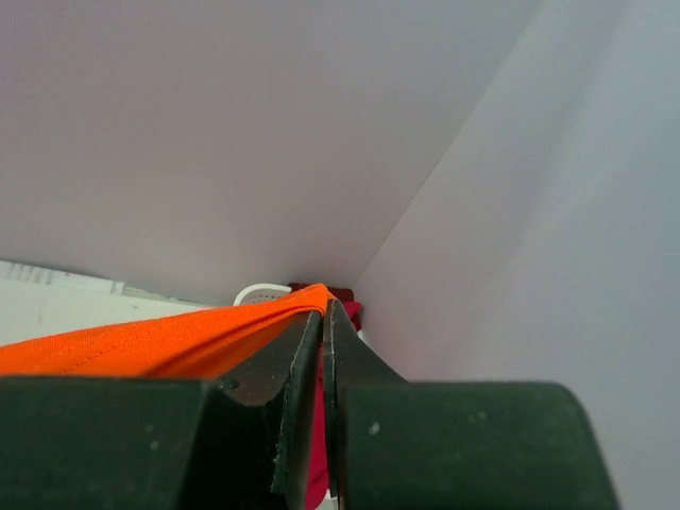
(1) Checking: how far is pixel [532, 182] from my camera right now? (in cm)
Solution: Approximately 47.8 cm.
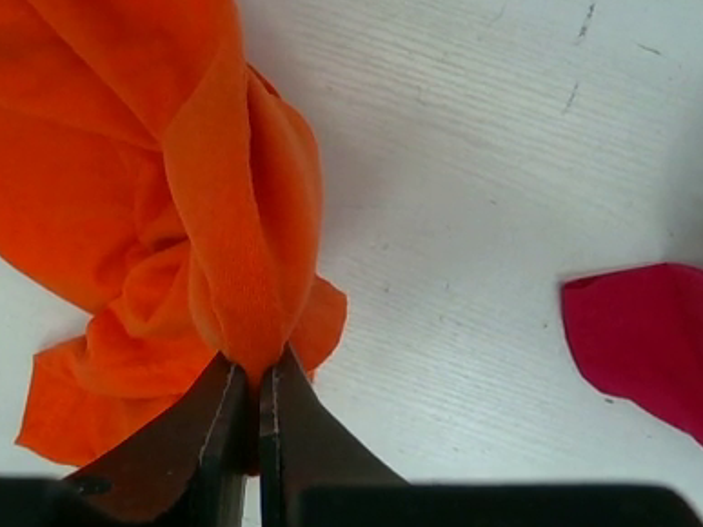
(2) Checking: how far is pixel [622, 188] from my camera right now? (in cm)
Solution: Approximately 35.6 cm.
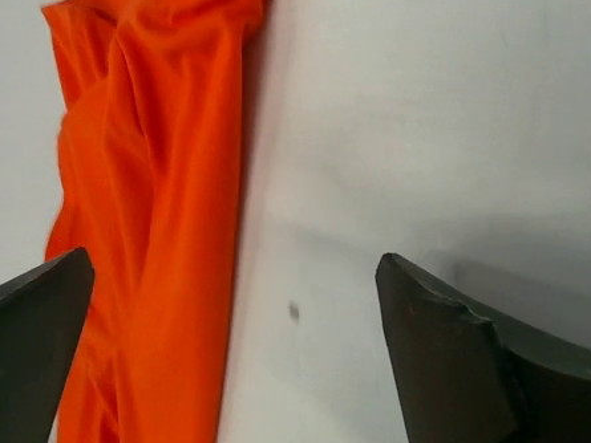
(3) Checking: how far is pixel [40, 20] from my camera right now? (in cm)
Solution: Approximately 43.9 cm.
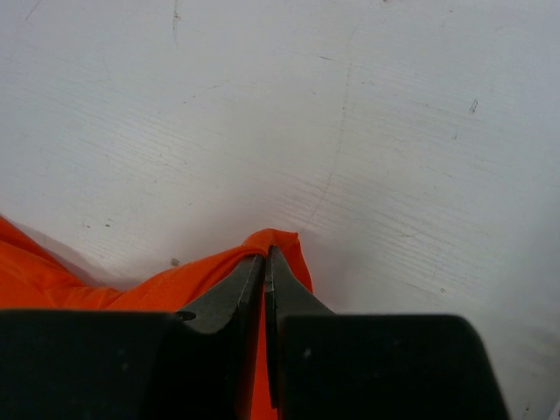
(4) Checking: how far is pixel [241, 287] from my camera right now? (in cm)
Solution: Approximately 9.5 cm.
